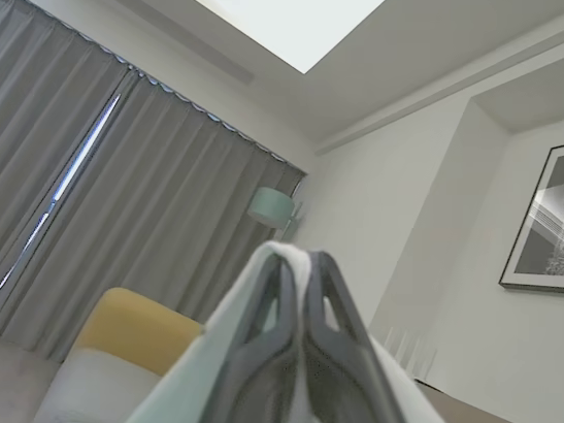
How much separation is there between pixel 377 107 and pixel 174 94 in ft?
5.005

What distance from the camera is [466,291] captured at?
2029mm

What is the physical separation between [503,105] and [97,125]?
266.8 cm

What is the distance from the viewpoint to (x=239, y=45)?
335.8 cm

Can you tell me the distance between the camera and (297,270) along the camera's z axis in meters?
0.095

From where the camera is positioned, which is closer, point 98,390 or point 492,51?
point 98,390

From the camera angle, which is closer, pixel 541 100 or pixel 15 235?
pixel 541 100

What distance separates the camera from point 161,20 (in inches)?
140.38

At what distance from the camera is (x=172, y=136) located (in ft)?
12.286

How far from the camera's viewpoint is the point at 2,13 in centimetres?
343.7

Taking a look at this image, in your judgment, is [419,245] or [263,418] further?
[419,245]

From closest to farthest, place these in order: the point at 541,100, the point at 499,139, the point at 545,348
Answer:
the point at 545,348
the point at 541,100
the point at 499,139

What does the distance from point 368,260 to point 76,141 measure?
7.513ft

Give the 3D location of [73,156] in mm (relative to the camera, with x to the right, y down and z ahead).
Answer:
(-1432, -379, 3518)

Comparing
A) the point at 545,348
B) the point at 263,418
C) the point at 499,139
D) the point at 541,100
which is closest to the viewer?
the point at 263,418

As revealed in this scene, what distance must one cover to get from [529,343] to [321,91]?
2.184 m

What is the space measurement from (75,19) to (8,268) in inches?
69.63

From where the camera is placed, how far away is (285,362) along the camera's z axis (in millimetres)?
79

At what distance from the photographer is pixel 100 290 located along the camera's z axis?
11.410ft

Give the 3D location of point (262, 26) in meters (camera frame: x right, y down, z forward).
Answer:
(-0.118, -1.135, 3.121)

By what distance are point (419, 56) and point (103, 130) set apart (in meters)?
2.227

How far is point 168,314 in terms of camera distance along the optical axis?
2.841 meters

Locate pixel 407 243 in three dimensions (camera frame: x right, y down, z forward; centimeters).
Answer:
(53.0, 13.7, 210.2)
